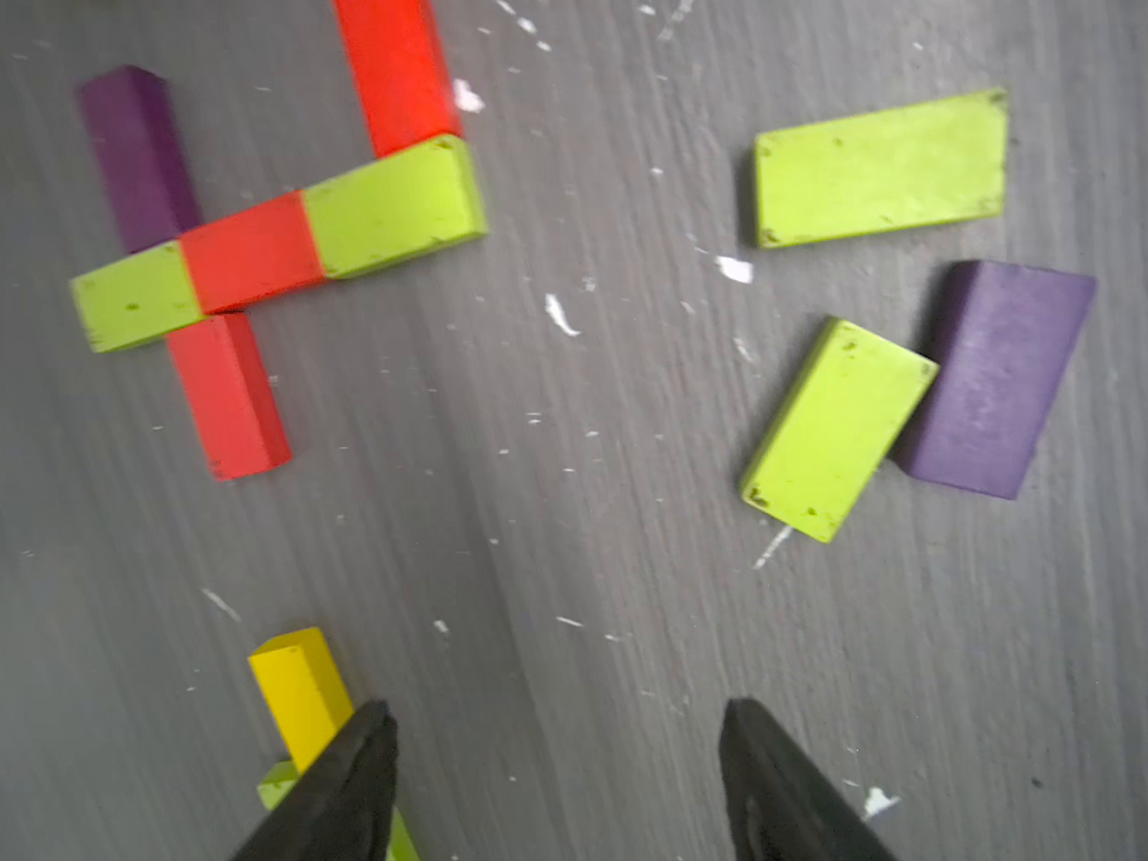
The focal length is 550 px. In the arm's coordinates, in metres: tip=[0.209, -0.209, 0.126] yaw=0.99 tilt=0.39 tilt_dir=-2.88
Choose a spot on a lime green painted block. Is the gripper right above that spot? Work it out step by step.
Lime green painted block: pixel (395, 210)
Spot straight below the gripper: (642, 501)
Gap right in the picture ≈ -0.084 m
Gap up in the picture ≈ 0.095 m
Picture right, in the arm's axes = (cos(yaw), sin(yaw)) = (cos(0.99), sin(0.99)) = (0.549, 0.836)
Picture up, in the arm's axes = (-sin(yaw), cos(yaw)) = (-0.836, 0.549)
Move = gap right × picture right + gap up × picture up = -0.084 × (0.549, 0.836) + 0.095 × (-0.836, 0.549) = (-0.126, -0.018) m
Goal = tip + move = (0.209, -0.209) + (-0.126, -0.018) = (0.083, -0.227) m
Distance to move = √((-0.126)² + (-0.018)²) = 0.127 m
Lined up (within 0.02 m)? 0.127 ≥ 0.02, so no
